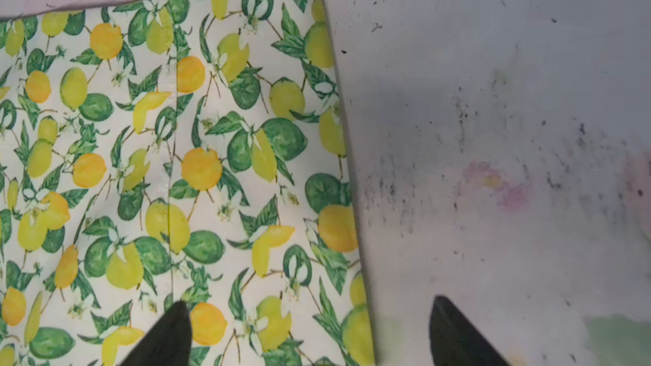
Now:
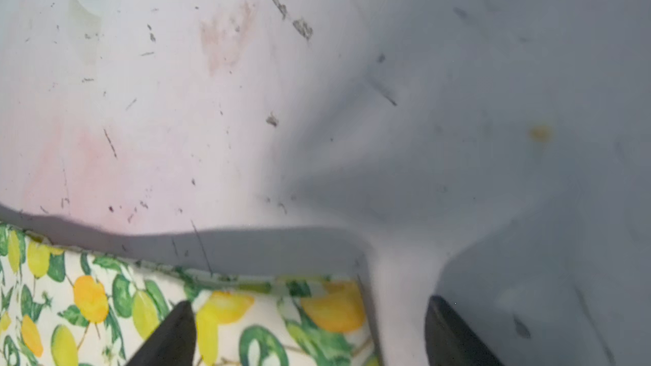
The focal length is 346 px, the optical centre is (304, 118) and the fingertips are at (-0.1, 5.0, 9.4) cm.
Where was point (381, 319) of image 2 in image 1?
out of view
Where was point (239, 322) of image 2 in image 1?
out of view
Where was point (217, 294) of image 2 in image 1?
out of view
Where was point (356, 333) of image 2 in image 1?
out of view
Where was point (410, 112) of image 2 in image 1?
out of view
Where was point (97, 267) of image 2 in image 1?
[116, 13]
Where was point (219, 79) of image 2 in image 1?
out of view
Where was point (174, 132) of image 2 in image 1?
out of view
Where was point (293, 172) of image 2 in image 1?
out of view
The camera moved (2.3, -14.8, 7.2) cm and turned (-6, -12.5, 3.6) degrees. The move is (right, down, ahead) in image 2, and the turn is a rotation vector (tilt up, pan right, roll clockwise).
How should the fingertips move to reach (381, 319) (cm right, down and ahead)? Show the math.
Match in image 1: out of view, so can't triangulate
Depth ≈ 10.6 cm
Right of the camera ≈ 2.3 cm
Down from the camera ≈ 5.7 cm
From the fingertips = (right, down, depth) − fingertips = (2.3, 5.7, 10.6) − (-0.1, 5.0, 9.4) = (2.4, 0.7, 1.2) cm
Between the fingers? maybe
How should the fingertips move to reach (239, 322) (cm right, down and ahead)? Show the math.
Match in image 1: out of view, so can't triangulate
Depth ≈ 11.4 cm
Right of the camera ≈ -2.2 cm
Down from the camera ≈ 6.3 cm
From the fingertips = (right, down, depth) − fingertips = (-2.2, 6.3, 11.4) − (-0.1, 5.0, 9.4) = (-2.1, 1.3, 2.0) cm
Between the fingers? no
